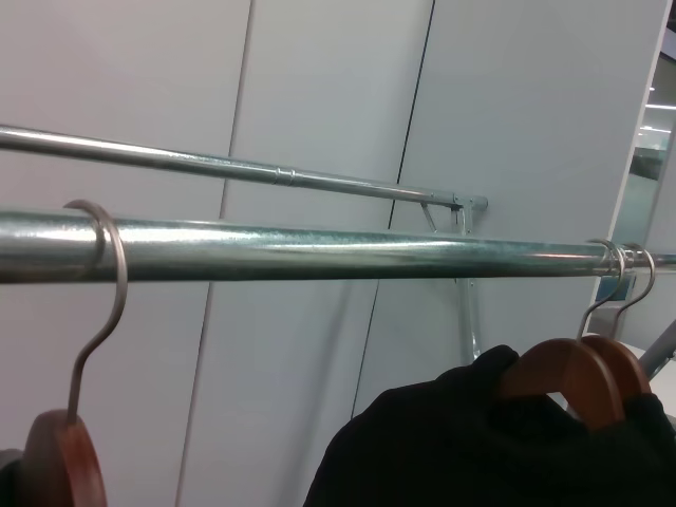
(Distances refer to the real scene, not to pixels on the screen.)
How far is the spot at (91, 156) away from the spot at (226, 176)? Straight line: 16.4 cm.
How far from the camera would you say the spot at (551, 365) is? I'd estimate 53.9 cm.
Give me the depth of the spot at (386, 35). It's 113.4 cm away.
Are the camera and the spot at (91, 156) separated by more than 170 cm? No.
